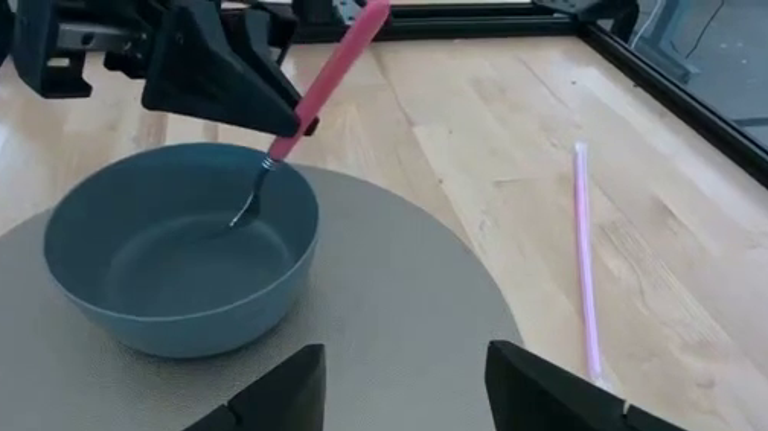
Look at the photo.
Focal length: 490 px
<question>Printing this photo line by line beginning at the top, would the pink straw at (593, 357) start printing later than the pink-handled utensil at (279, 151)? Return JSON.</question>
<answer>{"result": "yes"}</answer>
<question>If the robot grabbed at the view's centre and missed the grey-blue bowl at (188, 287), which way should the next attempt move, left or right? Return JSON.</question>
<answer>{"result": "left"}</answer>
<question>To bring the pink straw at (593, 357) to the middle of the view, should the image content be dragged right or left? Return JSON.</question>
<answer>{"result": "left"}</answer>
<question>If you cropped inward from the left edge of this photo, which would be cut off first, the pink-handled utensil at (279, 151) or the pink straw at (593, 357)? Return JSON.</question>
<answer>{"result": "the pink-handled utensil"}</answer>
